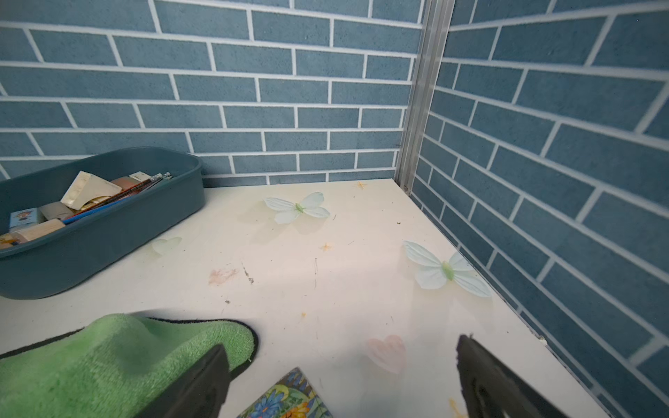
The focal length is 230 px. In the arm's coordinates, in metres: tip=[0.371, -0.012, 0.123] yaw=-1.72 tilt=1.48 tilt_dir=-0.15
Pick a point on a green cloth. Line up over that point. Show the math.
Green cloth: pixel (101, 373)
Spot straight below the gripper: below the image
Offset right in the image ≈ -0.156 m
Offset up in the image ≈ 0.025 m
Image right, in the arm's axes = (cos(yaw), sin(yaw)) = (cos(-1.72), sin(-1.72)) = (-0.149, -0.989)
Image up, in the arm's axes = (-sin(yaw), cos(yaw)) = (0.989, -0.149)
Move = offset right · image right + offset up · image up = -0.156 · (-0.149, -0.989) + 0.025 · (0.989, -0.149) = (0.048, 0.151) m
New position = tip + move = (0.371, -0.012) + (0.048, 0.151) = (0.419, 0.139) m
Distance to move = √(0.048² + 0.151²) = 0.158 m
Lined up already (within 0.02 m)? 0.158 ≥ 0.02, so no
